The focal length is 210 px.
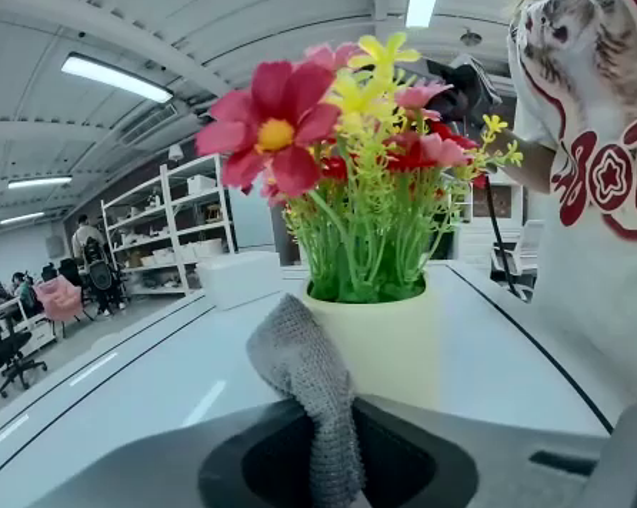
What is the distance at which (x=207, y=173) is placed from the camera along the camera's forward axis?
3.114 meters

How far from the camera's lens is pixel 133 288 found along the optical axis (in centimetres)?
348.0

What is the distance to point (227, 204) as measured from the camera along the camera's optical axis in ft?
9.301

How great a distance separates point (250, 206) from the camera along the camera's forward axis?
8.539 ft

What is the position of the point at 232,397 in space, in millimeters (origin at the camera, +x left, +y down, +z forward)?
(74, 117, 149)

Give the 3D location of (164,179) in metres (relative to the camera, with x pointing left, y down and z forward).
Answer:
(2.206, -1.149, 2.780)

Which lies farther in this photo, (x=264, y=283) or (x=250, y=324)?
(x=264, y=283)

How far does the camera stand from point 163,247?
336.8cm

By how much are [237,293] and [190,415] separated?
0.247 meters

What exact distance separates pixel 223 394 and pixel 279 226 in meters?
2.724

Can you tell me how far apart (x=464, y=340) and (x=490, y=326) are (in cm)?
5.4

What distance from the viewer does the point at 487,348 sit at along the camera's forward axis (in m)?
0.166

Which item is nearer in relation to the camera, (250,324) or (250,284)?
(250,324)

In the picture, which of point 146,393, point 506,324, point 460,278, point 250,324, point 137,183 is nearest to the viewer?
point 146,393

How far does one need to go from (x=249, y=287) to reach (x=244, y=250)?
2487mm

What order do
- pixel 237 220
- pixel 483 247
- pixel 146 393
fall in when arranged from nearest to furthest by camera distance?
pixel 146 393
pixel 483 247
pixel 237 220

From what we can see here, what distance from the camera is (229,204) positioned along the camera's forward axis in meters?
2.835

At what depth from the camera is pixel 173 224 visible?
2.902 meters

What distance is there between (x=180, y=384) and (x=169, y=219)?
3.453 m

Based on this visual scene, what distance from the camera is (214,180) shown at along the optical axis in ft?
9.742

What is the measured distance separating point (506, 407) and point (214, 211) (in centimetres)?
324.8

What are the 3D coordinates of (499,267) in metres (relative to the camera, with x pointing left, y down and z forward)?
(-1.942, 0.081, 1.915)

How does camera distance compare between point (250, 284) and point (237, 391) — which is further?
point (250, 284)
